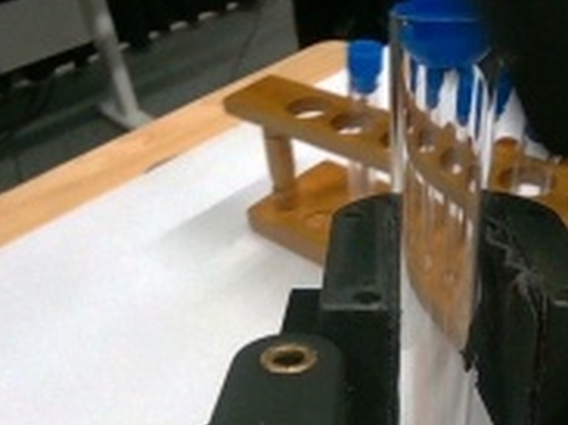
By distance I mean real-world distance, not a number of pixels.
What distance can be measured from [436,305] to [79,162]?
19.47 inches

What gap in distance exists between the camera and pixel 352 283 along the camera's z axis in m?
0.079

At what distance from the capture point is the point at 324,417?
0.202ft

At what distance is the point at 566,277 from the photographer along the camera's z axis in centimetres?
7.4

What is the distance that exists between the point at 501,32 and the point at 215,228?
35.2 centimetres

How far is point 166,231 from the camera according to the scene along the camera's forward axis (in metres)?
0.416

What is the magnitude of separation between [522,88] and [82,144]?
6.427ft

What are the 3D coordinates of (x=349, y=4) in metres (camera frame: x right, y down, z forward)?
(0.147, -0.457, 1.489)

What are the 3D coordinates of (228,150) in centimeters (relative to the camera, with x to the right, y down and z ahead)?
(-3.7, -4.3, 48.6)

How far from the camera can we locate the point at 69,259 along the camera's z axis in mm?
407

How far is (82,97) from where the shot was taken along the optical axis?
2170 mm

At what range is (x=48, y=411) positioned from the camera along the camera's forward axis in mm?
314

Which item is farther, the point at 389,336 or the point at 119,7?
the point at 119,7

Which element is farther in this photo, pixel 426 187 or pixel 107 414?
pixel 107 414

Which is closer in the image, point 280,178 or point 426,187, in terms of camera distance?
point 426,187

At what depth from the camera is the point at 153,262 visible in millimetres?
393

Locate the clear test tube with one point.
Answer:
(432, 370)

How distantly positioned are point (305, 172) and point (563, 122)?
0.349 m
